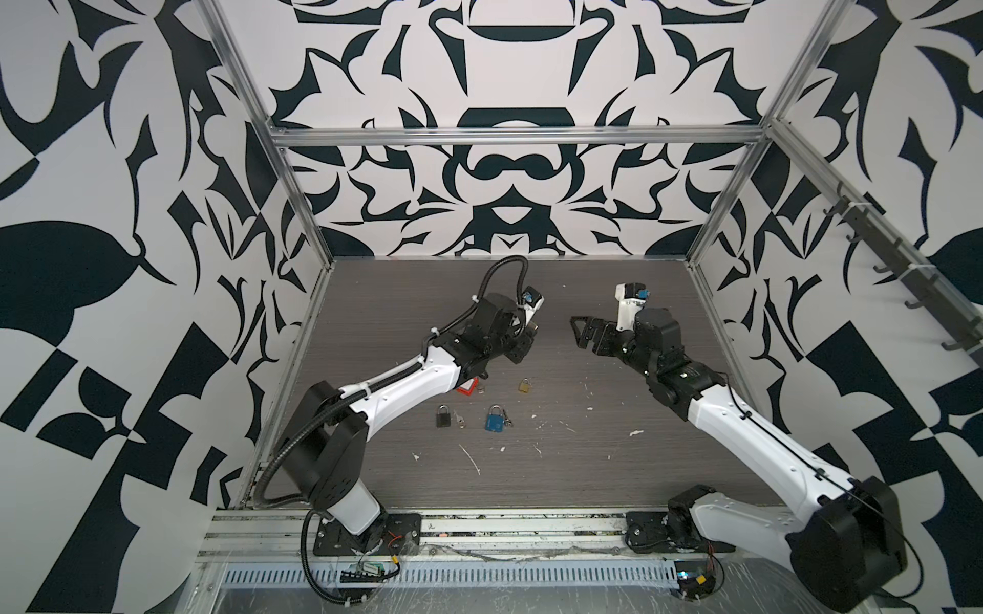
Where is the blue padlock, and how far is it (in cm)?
(494, 423), 89.1 cm
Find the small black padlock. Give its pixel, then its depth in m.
(443, 418), 0.901 m
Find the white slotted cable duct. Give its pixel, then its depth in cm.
(626, 571), 72.1 cm
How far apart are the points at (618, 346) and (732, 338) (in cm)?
60.8
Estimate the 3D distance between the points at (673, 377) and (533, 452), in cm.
40.0
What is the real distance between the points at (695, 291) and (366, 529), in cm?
108.5
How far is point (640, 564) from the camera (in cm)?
72.8
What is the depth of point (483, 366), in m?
0.650
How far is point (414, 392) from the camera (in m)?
0.522
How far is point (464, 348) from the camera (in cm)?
64.3
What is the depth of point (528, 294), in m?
0.724
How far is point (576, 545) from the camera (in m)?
0.747
